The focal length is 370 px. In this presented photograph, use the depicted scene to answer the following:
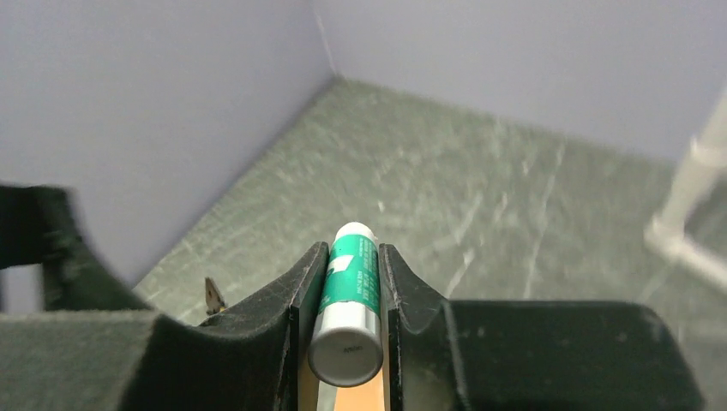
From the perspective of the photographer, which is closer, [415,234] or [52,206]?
[52,206]

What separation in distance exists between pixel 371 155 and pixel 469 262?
29.6 cm

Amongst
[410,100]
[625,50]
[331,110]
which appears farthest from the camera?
[331,110]

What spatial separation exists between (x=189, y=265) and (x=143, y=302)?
1.709 feet

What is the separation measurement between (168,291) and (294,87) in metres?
0.51

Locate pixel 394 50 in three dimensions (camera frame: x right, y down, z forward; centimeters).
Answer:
(5.0, -31.3, 76.0)

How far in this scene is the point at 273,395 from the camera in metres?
0.07

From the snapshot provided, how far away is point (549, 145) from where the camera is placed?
641 mm

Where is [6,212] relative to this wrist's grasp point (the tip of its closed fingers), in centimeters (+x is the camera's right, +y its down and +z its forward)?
(-20.8, -1.3, 6.7)

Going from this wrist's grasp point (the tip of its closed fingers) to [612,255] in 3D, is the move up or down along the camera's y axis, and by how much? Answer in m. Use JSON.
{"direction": "down", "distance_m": 0.053}

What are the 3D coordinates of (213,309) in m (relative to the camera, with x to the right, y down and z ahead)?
(-0.259, 0.175, 0.612)

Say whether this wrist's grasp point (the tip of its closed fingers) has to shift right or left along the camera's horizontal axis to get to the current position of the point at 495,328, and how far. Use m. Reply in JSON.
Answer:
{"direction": "right", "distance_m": 0.017}

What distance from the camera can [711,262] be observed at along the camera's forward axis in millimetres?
457

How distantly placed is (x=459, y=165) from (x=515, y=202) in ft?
0.40

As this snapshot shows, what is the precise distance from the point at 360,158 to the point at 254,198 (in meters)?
0.23

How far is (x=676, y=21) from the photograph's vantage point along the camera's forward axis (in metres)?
0.43

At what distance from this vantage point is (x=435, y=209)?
626 millimetres

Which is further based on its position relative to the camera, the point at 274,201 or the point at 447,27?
the point at 274,201

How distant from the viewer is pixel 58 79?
1.710ft

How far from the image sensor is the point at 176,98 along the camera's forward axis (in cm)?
65.9

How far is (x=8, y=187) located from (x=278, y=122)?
661mm

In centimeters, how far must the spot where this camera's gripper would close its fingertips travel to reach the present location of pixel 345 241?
0.9

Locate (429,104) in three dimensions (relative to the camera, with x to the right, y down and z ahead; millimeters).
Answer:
(123, -207, 779)

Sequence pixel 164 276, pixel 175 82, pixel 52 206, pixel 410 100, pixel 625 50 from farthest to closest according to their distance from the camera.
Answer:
1. pixel 410 100
2. pixel 164 276
3. pixel 175 82
4. pixel 625 50
5. pixel 52 206

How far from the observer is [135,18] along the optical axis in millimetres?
566

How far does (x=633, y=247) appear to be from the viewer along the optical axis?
0.51 meters
